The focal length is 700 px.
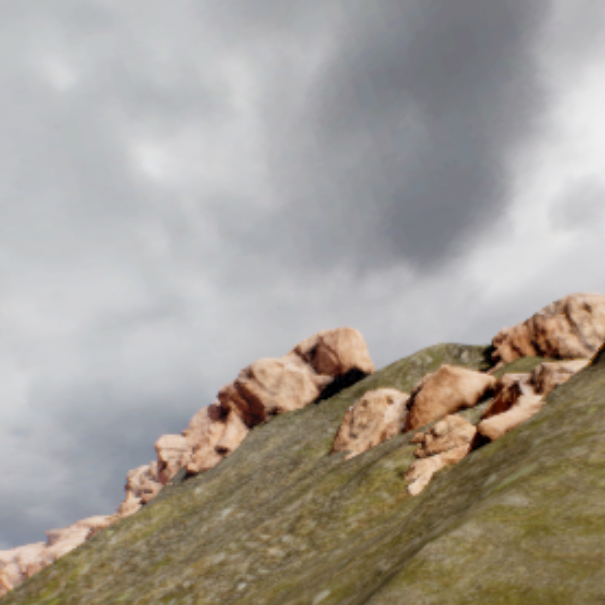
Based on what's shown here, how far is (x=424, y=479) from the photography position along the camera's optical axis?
1883 inches

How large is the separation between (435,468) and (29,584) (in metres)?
51.7

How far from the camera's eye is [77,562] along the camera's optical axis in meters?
77.2

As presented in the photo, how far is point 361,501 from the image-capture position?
4808 cm

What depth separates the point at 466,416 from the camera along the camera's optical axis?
6005 centimetres

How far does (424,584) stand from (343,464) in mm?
54150

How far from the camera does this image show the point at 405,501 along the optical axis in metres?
45.1

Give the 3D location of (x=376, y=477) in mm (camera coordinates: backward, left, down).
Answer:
(-51656, -5735, 13506)

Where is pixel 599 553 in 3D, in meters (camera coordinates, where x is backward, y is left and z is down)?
(-12.08, -5.67, 4.76)

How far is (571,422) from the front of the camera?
2360 cm

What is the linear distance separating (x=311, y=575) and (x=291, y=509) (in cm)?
2556

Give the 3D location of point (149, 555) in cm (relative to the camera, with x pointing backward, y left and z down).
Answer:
(-7262, 1607, 2712)

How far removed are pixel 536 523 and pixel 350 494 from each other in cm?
3735

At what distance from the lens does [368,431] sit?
74.6 m

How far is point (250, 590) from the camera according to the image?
128ft

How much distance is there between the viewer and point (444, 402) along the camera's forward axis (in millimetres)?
64365
